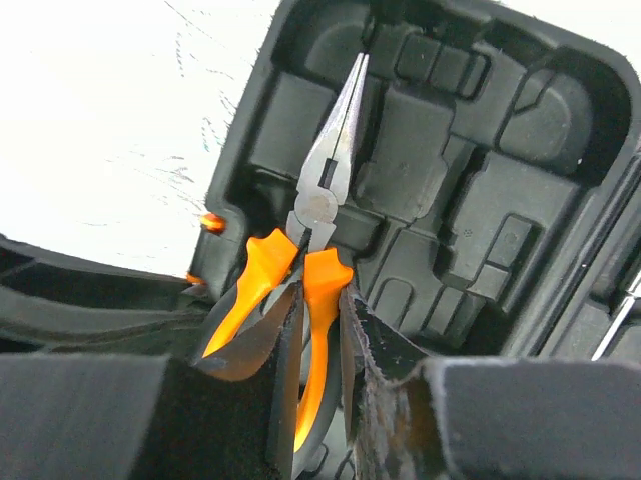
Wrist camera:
The point at (261, 80) appears at a camera distance of 6.6 inches.
Of the point at (117, 344) and the point at (581, 269), the one sitting further away is the point at (581, 269).
The range from the camera to the point at (464, 204) is 6.6 inches.
